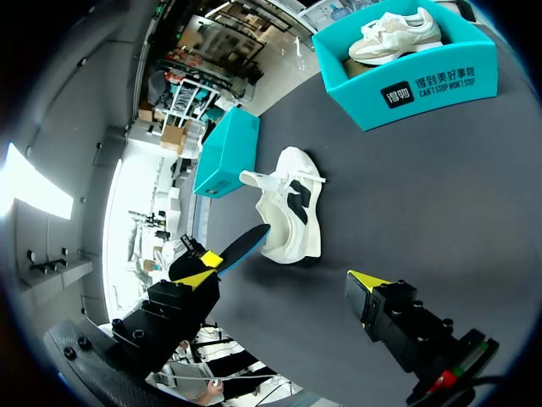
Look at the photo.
<question>Okay, how far behind the white shoe at (292, 216) does pixel (179, 141) sit?</question>
<answer>How much farther pixel (179, 141) is than the white shoe at (292, 216) from the camera: 2.01 metres.</answer>
<question>How far from pixel (153, 238) is the white shoe at (292, 216)?</question>
<answer>The distance separating the white shoe at (292, 216) and pixel (153, 238) is roughly 4.20 metres.</answer>
<question>What's the distance to pixel (193, 89) from the camera position?</question>
<answer>The distance from the camera to pixel (193, 89) comes out to 2.50 metres.</answer>
<question>does pixel (299, 55) sit closer to the lens than pixel (246, 307) does
(yes/no)</question>
<answer>No.</answer>
<question>Distance of pixel (329, 86) from the lens?</question>
<answer>The picture puts pixel (329, 86) at a depth of 0.24 metres.</answer>
<question>Which of the two, pixel (153, 238) or pixel (399, 109), is further from the camera?</question>
<answer>Checking pixel (153, 238) against pixel (399, 109), the farther from the camera turns out to be pixel (153, 238).</answer>
